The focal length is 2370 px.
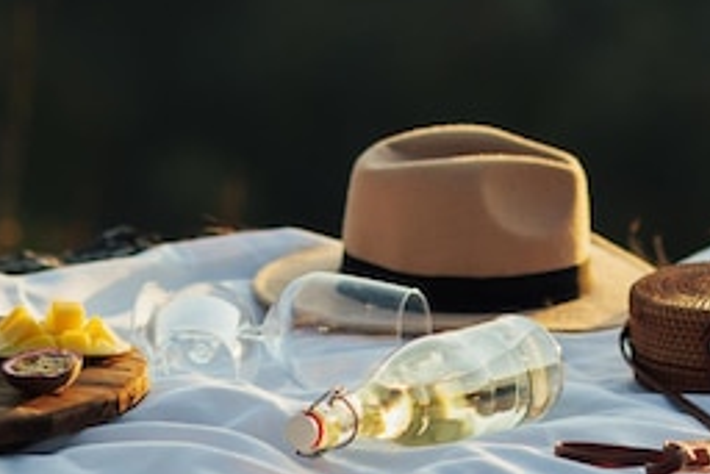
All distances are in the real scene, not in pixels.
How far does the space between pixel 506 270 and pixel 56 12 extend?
69.7 feet

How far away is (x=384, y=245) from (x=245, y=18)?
21743 millimetres

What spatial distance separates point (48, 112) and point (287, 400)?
67.6ft

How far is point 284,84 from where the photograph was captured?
24521 mm

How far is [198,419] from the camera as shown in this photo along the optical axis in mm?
3272

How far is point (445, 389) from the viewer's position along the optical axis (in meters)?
3.32

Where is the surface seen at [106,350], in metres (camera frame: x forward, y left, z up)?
(3.41, 0.36, -0.16)

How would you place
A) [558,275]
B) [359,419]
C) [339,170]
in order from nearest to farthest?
[359,419]
[558,275]
[339,170]

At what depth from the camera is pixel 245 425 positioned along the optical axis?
3.23 meters

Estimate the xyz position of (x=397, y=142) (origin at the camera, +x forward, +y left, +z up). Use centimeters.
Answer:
(419, -8, 17)

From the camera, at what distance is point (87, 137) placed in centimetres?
2312

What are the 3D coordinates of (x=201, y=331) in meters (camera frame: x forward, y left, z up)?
(3.65, 0.24, -0.14)

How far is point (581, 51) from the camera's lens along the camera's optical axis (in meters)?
25.4

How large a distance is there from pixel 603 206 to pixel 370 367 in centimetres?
1798

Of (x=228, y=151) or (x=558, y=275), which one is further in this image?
(x=228, y=151)

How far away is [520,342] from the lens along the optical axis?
3423mm

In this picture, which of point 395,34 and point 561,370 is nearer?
point 561,370

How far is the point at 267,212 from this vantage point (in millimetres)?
22150

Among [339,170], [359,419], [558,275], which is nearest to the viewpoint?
[359,419]

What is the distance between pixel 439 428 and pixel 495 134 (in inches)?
39.5

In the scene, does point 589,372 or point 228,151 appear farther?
point 228,151

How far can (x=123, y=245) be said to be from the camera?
15.3ft

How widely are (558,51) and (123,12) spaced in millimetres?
4643
